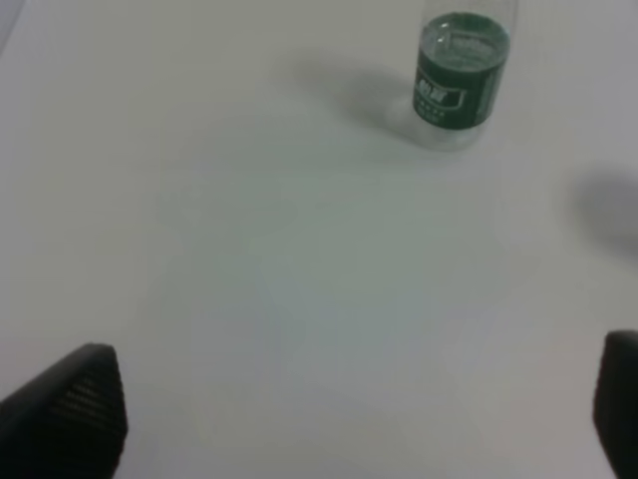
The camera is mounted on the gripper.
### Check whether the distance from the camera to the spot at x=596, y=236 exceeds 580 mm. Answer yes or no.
No

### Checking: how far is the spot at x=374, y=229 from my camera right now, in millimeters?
395 mm

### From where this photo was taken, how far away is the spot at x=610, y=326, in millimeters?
350 mm

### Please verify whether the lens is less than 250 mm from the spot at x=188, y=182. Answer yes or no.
No

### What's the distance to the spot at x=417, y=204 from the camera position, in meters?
0.408 m

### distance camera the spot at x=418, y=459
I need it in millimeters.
303 mm

